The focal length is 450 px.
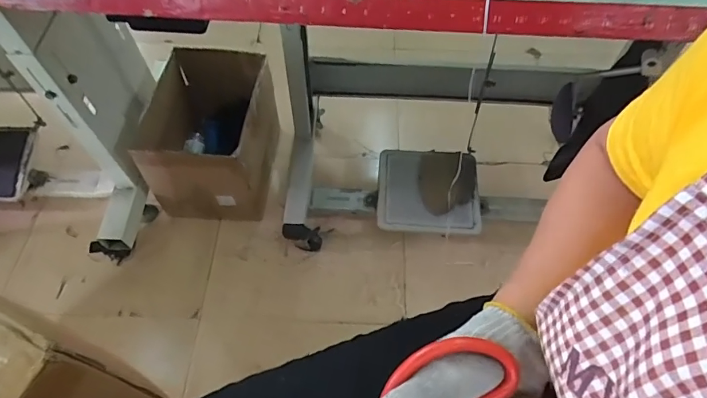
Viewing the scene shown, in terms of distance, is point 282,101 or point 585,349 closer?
point 585,349

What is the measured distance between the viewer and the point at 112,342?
3.388 feet

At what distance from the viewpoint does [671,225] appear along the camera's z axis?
0.656ft

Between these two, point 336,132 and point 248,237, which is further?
point 336,132

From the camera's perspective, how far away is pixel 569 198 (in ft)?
1.22

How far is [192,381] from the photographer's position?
1015 millimetres

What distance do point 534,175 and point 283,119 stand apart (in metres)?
0.77

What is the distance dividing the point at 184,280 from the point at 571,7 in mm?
987

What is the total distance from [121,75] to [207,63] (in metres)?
0.23

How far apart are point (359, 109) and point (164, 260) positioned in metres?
0.69

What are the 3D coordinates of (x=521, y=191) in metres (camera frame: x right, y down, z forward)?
(0.514, -0.024, 1.377)

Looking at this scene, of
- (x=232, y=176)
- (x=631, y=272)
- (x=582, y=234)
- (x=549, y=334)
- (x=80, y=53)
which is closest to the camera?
(x=631, y=272)

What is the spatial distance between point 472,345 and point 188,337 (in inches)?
36.35

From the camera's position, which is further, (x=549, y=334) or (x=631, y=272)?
(x=549, y=334)

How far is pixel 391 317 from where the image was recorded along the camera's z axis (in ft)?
3.59

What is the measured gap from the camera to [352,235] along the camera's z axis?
1.18 metres

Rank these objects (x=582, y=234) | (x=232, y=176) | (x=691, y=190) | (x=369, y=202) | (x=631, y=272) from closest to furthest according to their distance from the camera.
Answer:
1. (x=691, y=190)
2. (x=631, y=272)
3. (x=582, y=234)
4. (x=232, y=176)
5. (x=369, y=202)

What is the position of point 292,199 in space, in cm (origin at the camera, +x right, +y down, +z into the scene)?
(-15.3, 0.2, 112.8)

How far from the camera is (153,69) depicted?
4.326ft

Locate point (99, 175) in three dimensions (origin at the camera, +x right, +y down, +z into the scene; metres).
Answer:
(-0.666, -0.061, 1.178)

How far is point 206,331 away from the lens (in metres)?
1.06

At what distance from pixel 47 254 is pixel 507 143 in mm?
1261

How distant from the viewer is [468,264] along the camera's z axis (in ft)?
3.80
